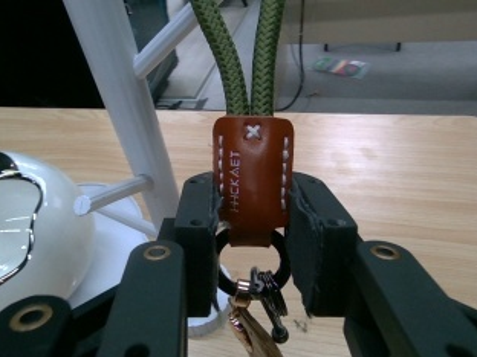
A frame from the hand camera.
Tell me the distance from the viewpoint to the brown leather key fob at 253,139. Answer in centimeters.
9.1 centimeters
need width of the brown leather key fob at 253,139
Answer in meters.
0.022 meters
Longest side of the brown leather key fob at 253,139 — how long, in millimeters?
37 millimeters
